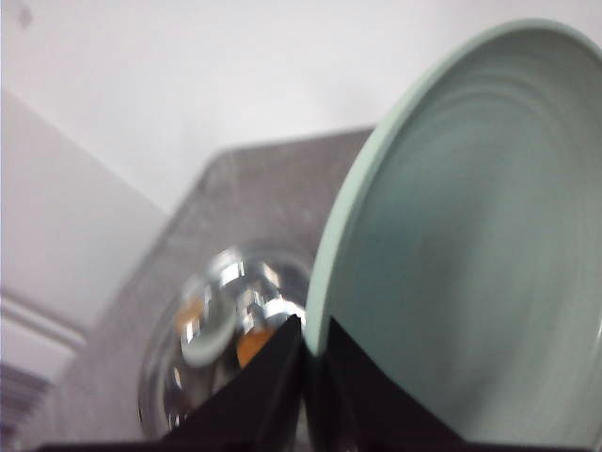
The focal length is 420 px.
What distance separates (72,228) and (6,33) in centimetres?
58.7

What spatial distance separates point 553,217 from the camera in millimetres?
197

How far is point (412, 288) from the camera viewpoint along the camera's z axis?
0.156 metres

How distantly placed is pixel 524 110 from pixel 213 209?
0.777 m

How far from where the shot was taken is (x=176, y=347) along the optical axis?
49.5 centimetres

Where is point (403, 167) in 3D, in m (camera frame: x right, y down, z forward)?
(0.030, -0.018, 0.136)

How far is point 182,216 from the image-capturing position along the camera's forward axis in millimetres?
949

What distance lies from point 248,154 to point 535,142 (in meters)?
0.820

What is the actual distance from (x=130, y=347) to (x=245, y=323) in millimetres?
364

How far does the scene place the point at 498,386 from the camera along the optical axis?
19.1 centimetres

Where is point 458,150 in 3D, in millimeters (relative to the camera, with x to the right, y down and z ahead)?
(53, -27, 152)

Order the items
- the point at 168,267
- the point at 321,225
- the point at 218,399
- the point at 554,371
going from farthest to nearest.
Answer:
the point at 168,267, the point at 321,225, the point at 554,371, the point at 218,399

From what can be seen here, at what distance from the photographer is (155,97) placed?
3.298 feet

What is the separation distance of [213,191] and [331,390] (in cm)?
88.5

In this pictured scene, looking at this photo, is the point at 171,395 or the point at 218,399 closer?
the point at 218,399

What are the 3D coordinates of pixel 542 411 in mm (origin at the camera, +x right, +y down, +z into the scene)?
(108, 87, 198)

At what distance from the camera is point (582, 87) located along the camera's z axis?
169 mm

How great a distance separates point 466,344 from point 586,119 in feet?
0.357

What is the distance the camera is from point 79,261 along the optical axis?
138.8 cm

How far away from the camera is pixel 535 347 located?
0.661 ft

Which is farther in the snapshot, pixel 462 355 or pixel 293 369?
pixel 462 355

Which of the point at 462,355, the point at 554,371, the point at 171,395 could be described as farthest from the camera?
the point at 171,395

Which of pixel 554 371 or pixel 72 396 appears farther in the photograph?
pixel 72 396
